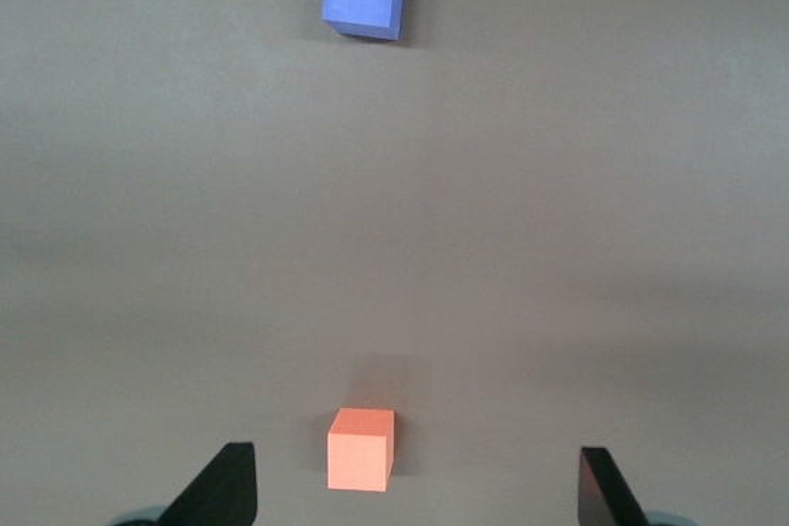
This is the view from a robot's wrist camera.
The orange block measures seven centimetres across.
